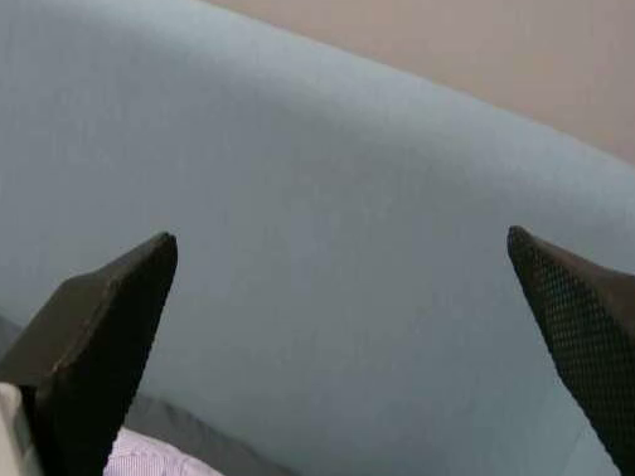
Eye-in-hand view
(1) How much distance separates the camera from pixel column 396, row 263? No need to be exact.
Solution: Estimated at 17 in.
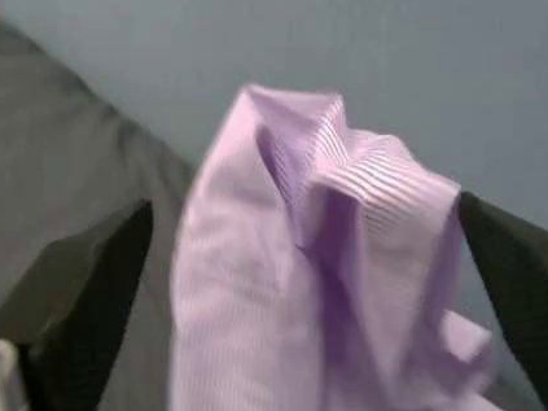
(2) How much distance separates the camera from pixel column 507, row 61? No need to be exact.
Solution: Estimated at 14 in.
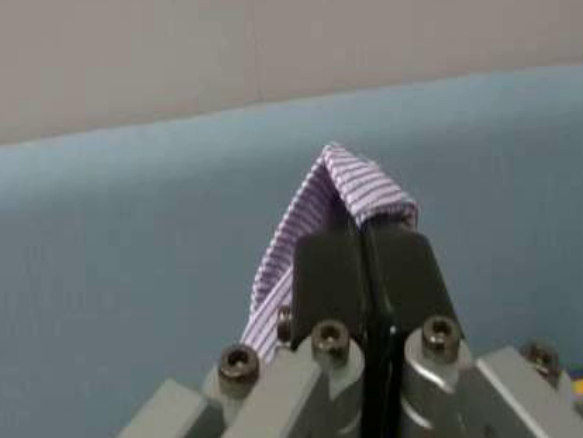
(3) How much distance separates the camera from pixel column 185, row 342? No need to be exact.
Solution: Estimated at 25 in.
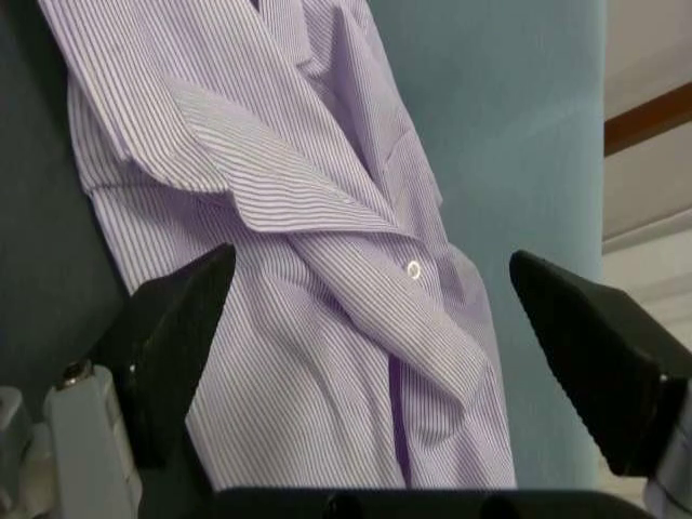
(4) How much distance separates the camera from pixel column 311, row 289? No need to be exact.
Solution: Estimated at 7 in.
